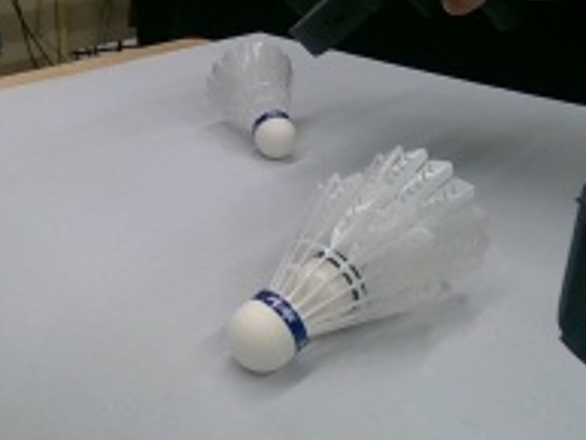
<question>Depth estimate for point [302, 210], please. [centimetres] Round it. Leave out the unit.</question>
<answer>36</answer>
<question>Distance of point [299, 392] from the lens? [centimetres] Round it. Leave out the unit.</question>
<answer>24</answer>
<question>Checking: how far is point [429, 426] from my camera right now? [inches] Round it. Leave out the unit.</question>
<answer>9</answer>
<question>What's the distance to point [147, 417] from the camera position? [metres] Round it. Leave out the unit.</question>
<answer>0.22</answer>
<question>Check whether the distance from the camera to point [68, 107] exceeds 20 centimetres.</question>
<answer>Yep</answer>
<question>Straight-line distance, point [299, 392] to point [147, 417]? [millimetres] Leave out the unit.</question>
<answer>54</answer>
